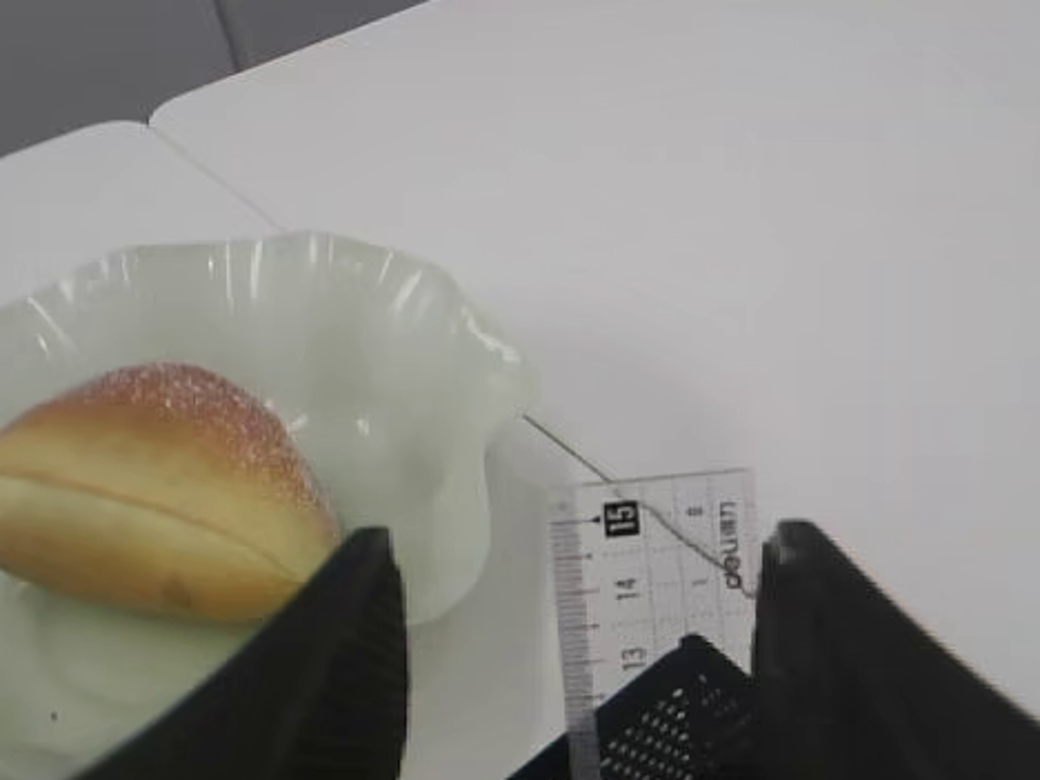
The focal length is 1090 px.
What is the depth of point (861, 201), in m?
0.47
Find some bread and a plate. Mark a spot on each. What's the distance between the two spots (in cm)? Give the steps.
Bread: pixel (145, 490), depth ≈ 28.8 cm
Plate: pixel (407, 372), depth ≈ 36.2 cm
Gap across the image ≈ 6.3 cm
Depth gap = 36.2 - 28.8 = 7.4 cm
Total distance = sqrt(gap across the image^2 + depth gap^2) = sqrt(6.3^2 + 7.4^2) = 9.7 cm
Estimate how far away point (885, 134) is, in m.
0.52
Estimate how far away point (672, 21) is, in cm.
66.4
